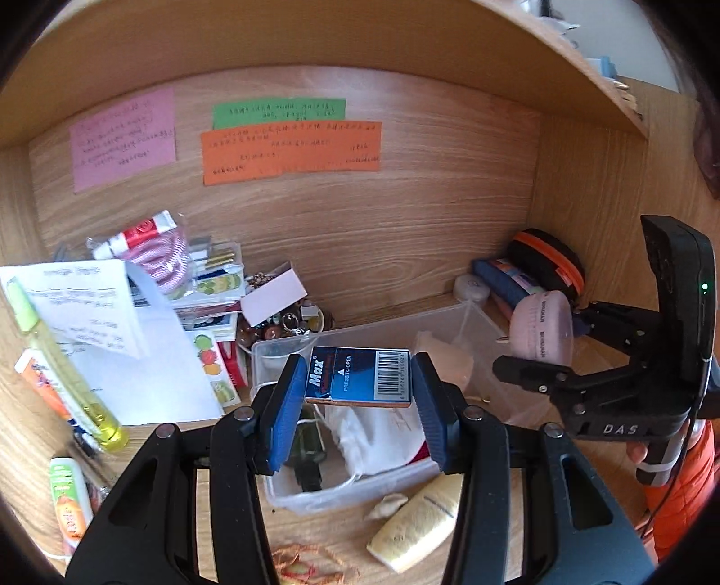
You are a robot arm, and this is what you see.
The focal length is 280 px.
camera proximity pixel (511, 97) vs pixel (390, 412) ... pixel (390, 412)
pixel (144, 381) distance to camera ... 20.1 centimeters
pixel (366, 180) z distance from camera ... 32.0 centimeters
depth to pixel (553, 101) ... 22.9 centimeters
